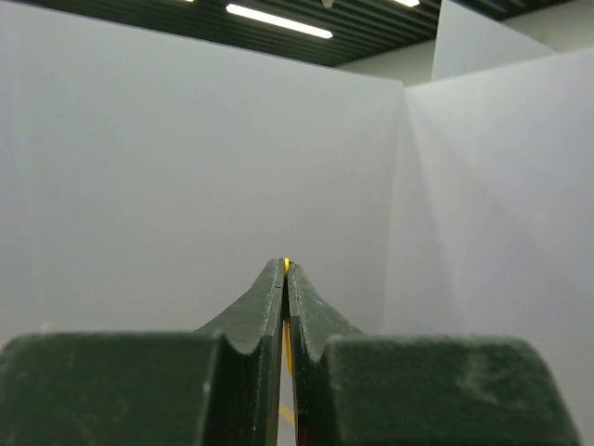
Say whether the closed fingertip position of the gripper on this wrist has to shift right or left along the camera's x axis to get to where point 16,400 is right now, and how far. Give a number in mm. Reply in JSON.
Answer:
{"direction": "left", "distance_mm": 21}

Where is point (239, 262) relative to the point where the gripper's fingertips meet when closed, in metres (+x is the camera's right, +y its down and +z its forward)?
(-0.101, 0.057, 0.605)

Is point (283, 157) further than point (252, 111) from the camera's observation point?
Yes

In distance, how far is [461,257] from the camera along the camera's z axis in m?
0.810

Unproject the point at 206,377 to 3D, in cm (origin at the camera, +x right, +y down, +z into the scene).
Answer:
(-0.7, 1.3, 3.1)

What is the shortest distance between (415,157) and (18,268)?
833mm

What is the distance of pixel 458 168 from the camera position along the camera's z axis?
31.22 inches

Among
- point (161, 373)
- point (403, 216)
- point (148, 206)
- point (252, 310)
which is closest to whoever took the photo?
point (161, 373)

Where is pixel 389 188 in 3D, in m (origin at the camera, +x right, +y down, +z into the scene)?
(0.266, -0.102, 0.972)

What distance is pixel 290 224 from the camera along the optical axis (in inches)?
32.03

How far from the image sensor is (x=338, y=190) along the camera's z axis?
874 mm

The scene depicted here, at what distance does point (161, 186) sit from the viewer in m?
0.640

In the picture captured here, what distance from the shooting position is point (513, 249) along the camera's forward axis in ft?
2.321

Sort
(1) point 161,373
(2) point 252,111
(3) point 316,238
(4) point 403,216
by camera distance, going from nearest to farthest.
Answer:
(1) point 161,373
(2) point 252,111
(3) point 316,238
(4) point 403,216

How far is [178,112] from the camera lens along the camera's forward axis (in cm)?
63.5

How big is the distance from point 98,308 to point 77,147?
26.6cm

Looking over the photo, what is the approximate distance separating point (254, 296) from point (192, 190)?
1.972 ft

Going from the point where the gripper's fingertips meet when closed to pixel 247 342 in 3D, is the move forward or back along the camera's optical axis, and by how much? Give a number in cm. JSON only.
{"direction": "back", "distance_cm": 7.9}

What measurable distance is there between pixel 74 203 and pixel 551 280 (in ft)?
2.724

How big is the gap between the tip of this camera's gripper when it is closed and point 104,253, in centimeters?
55.0

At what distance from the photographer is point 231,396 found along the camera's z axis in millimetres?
40

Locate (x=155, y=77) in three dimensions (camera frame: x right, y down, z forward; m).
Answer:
(-0.224, -0.248, 0.604)

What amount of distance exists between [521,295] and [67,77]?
878 millimetres

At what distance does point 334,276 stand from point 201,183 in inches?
16.44

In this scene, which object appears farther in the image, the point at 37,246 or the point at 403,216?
the point at 403,216

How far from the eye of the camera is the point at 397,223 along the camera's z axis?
969mm

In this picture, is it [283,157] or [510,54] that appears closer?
[283,157]
